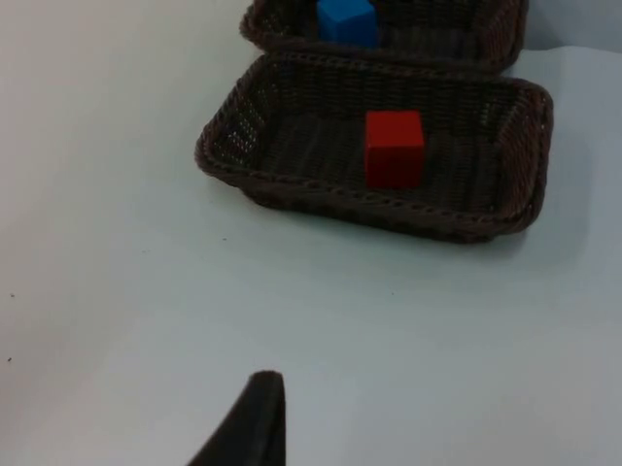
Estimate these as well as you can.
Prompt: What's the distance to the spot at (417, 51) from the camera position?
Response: The depth is 68.5 cm.

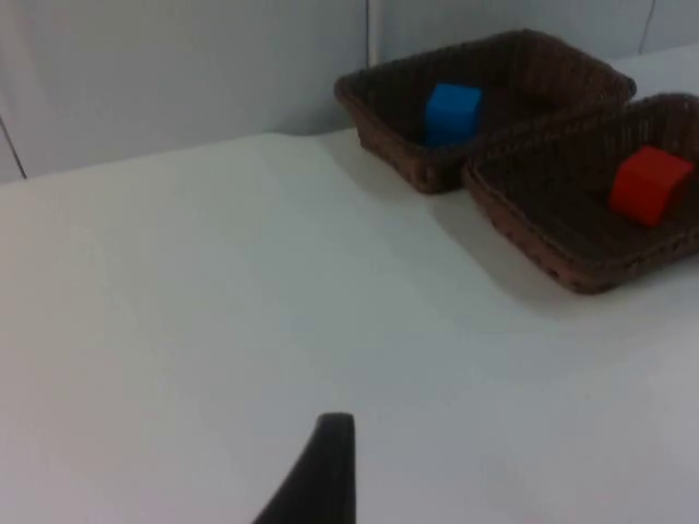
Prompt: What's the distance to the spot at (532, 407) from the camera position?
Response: The depth is 50.2 cm.

